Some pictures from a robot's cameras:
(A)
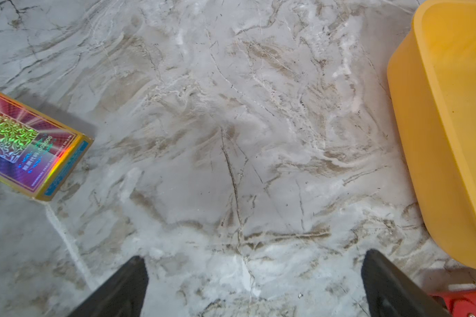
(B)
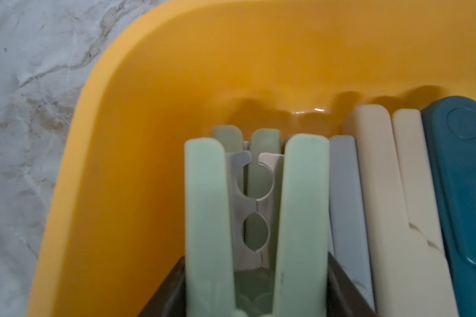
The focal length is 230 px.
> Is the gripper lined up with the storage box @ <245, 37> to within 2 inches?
Nope
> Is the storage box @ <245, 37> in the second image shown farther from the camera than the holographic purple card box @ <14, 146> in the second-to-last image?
Nope
